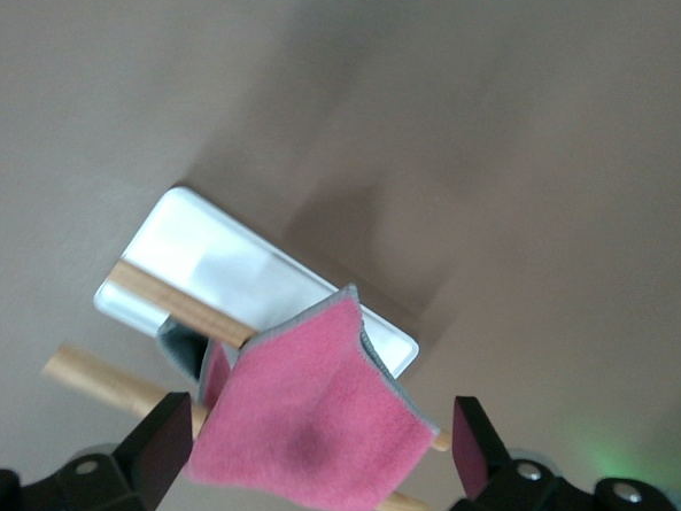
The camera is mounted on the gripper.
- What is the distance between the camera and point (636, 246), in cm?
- 40.6 cm, roughly.
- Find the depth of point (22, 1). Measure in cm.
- I'd estimate 25.6 cm.
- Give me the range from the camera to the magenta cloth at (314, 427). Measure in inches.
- I'd estimate 9.7 in.
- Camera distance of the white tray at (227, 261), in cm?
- About 32.8 cm.
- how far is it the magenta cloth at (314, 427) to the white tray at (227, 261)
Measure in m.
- 0.139 m
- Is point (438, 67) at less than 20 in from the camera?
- Yes.
